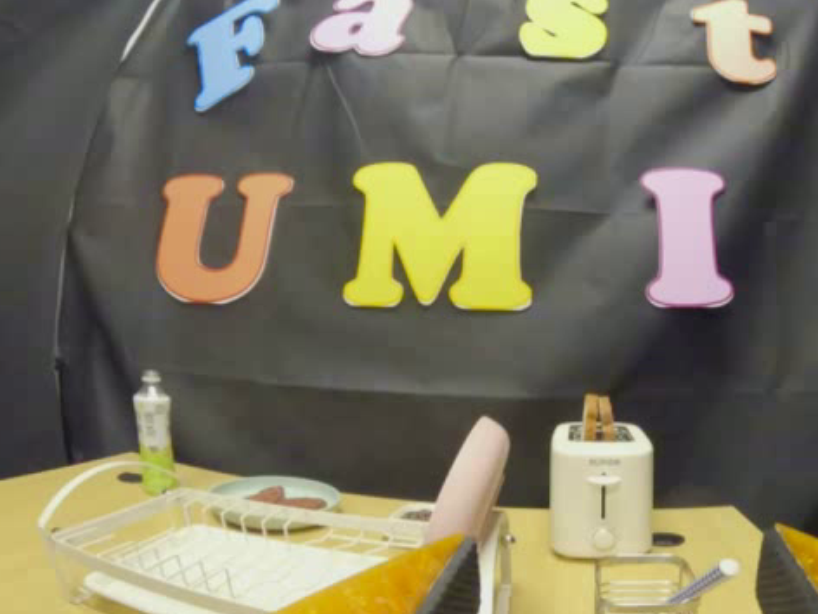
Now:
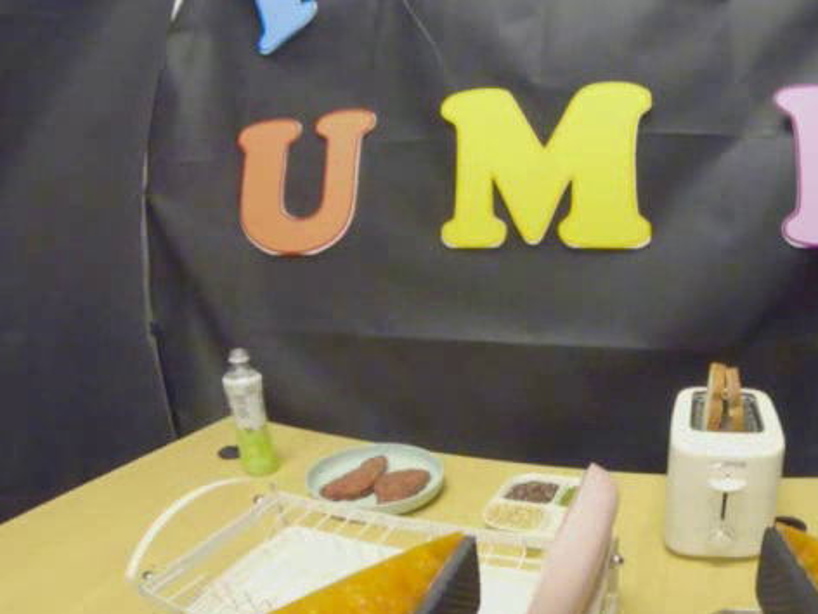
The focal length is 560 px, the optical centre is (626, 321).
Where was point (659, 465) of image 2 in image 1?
[542, 494]
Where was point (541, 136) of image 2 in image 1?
[439, 208]
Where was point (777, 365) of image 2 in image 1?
[646, 411]
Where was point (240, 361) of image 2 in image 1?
[151, 381]
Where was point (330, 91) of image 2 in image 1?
[255, 153]
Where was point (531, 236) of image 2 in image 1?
[424, 297]
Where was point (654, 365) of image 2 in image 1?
[533, 413]
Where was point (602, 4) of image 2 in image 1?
[501, 94]
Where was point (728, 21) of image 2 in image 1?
[607, 113]
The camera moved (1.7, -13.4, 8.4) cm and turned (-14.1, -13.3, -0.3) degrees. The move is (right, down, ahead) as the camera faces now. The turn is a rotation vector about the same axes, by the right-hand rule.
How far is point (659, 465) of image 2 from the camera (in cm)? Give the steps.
Match in image 1: (542, 494)
Lens distortion: too large to triangulate
Depth ≈ 91.5 cm
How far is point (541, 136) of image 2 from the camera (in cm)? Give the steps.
Match in image 1: (439, 208)
Lens distortion: too large to triangulate
Depth ≈ 83.1 cm
